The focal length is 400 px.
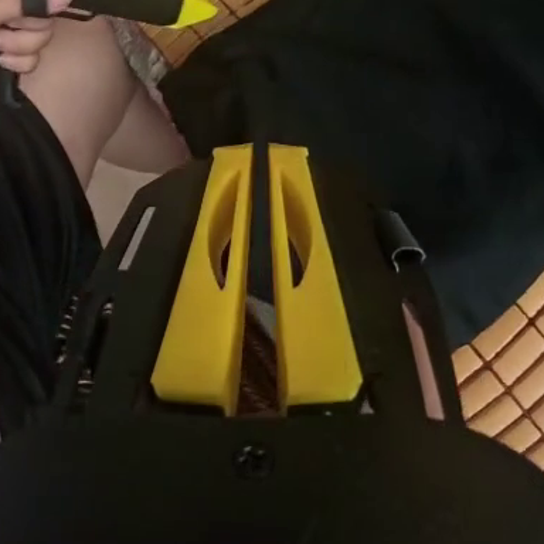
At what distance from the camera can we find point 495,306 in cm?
23.0

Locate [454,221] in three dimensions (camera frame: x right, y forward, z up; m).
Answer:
(0.107, 0.221, 0.024)

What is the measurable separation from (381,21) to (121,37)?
1.002ft

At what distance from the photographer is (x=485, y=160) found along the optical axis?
8.48 inches

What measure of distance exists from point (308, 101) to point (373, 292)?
7.70 inches

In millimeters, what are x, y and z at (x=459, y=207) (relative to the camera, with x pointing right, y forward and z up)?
(111, 220, 32)

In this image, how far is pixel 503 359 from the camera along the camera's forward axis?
238 mm

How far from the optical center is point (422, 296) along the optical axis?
0.08 meters

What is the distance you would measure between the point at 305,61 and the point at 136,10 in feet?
0.39

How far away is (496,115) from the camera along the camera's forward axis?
0.700 ft

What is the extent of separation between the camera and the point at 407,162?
22.7 centimetres

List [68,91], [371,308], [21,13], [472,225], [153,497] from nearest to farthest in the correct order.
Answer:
[153,497] → [371,308] → [21,13] → [472,225] → [68,91]

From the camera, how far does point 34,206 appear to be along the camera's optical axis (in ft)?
1.00

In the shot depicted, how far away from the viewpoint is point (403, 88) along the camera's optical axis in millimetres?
227

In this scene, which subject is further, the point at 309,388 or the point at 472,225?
the point at 472,225

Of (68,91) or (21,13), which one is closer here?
(21,13)

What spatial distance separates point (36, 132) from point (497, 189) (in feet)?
1.23

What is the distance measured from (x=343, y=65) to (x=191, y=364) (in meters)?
0.23

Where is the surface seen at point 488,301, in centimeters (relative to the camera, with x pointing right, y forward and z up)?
(13.0, 22.8, -2.4)

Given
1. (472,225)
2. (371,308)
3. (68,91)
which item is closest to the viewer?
(371,308)

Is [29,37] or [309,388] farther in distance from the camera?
[29,37]

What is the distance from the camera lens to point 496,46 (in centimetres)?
21.0

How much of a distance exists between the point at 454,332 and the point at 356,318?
18.6 centimetres
